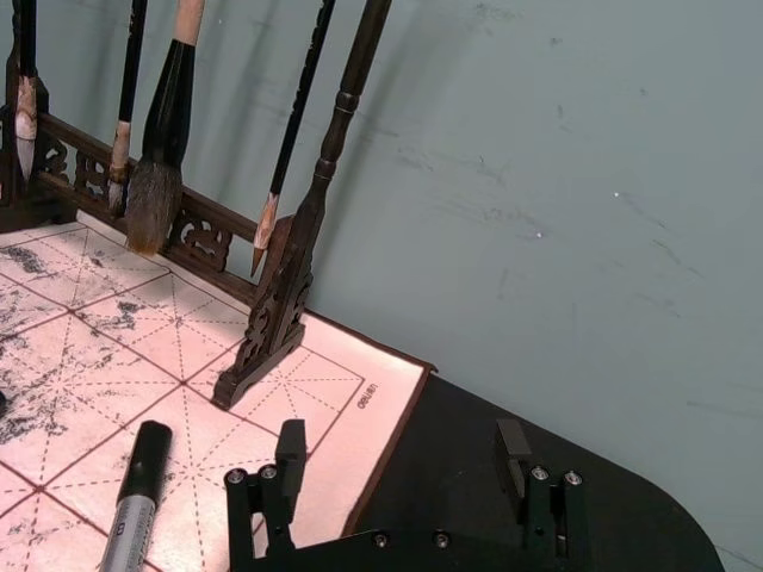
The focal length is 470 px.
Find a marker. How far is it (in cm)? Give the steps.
Position in the image: (144, 476)
Edge pixels: (118, 494), (157, 504)
Apparent size = √((157 - 118)² + (504 - 494)²) = 40 px
True size ≈ 1.9 cm
Depth = focal length × true size / apparent size = 470 × 1.9 / 40 = 22.3 cm
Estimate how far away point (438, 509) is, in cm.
29.7
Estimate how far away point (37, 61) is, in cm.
45.9
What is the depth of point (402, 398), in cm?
38.4
